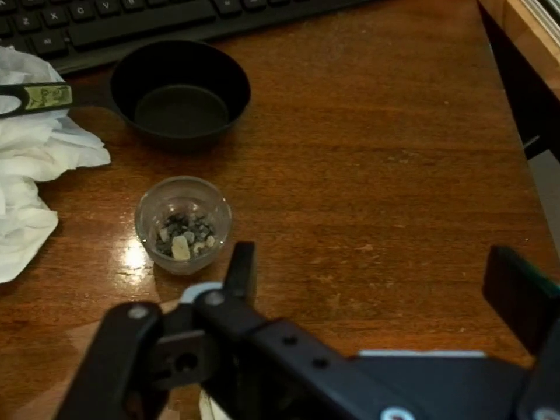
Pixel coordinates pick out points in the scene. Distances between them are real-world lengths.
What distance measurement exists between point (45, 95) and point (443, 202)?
0.975 ft

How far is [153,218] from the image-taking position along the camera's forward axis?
253mm

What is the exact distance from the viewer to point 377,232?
325mm

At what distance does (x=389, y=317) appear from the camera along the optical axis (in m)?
0.30

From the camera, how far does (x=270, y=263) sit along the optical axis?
29.8 centimetres

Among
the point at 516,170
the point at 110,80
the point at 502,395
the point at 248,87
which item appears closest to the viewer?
the point at 502,395

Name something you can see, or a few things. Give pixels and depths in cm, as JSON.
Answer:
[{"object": "worktop", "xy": [367, 175], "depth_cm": 34.2}, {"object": "measuring cup", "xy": [181, 111], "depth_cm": 32.3}]

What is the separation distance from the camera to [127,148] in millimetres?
307

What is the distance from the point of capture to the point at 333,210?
12.75 inches

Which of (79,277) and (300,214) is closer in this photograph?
(79,277)

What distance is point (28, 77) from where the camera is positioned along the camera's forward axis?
0.927ft

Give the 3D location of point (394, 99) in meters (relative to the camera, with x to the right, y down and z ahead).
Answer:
(0.102, -0.098, 0.378)

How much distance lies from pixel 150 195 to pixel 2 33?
17.6 cm

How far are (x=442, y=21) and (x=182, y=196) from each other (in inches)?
13.20

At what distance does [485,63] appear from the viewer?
1.378ft

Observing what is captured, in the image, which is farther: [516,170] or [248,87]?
[516,170]

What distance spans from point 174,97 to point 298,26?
0.14 m

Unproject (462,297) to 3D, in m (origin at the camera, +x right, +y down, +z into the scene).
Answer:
(0.137, 0.066, 0.320)
